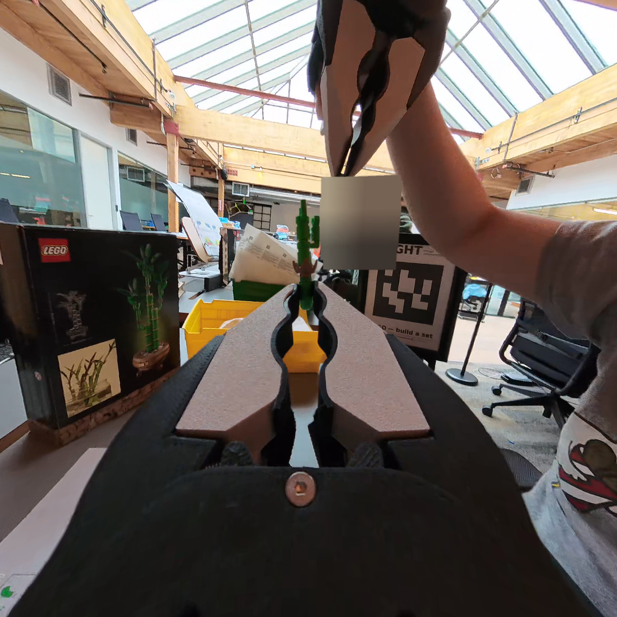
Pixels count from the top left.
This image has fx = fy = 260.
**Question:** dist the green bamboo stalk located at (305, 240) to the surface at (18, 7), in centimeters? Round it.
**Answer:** It's about 638cm.

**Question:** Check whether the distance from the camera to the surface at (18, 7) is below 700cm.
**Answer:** yep

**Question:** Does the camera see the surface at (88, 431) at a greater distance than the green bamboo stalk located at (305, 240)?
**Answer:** yep

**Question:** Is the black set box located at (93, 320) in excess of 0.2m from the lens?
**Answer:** yep

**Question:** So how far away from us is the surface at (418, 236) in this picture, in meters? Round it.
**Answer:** Estimated at 0.61m.

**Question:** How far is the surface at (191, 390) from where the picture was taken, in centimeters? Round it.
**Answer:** The camera is 7cm from the surface at (191, 390).

